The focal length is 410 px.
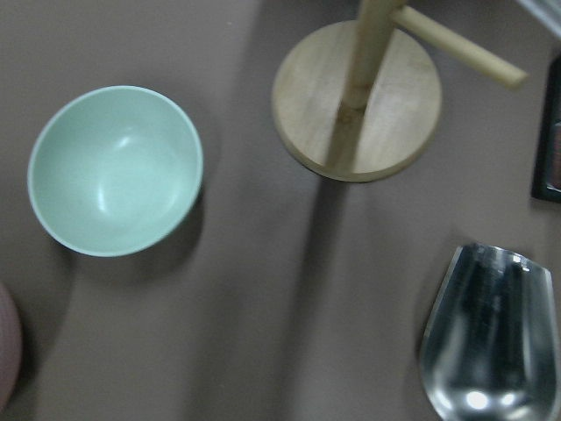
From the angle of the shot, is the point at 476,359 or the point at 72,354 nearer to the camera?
the point at 476,359

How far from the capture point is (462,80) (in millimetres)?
370

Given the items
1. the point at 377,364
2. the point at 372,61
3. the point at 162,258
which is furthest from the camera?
the point at 162,258

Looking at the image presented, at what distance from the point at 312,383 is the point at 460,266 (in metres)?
0.15

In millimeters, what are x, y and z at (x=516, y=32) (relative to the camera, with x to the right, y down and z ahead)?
(219, -165, 377)

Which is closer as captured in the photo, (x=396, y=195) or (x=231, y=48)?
(x=396, y=195)

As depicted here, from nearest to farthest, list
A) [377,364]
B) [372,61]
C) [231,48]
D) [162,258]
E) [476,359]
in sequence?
1. [372,61]
2. [476,359]
3. [377,364]
4. [162,258]
5. [231,48]

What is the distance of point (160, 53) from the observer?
1.252 ft

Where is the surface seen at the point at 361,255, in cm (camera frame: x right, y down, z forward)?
(6.8, 3.9, 34.3)

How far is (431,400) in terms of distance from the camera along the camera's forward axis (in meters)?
0.31

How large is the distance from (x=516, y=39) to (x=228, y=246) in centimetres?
32.6

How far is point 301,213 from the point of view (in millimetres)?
352

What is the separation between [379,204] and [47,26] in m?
0.36

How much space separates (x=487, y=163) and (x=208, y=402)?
31.1cm

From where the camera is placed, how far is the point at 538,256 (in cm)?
33.9

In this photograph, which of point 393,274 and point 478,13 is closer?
point 393,274

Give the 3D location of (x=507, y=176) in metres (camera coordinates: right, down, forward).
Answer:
(0.197, -0.028, 0.352)

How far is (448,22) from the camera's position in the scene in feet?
1.25

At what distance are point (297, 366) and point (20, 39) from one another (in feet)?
1.31

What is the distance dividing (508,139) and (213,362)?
0.32 metres

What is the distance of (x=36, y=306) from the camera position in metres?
0.34

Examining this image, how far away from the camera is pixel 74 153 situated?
1.176 feet

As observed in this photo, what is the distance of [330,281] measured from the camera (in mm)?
340
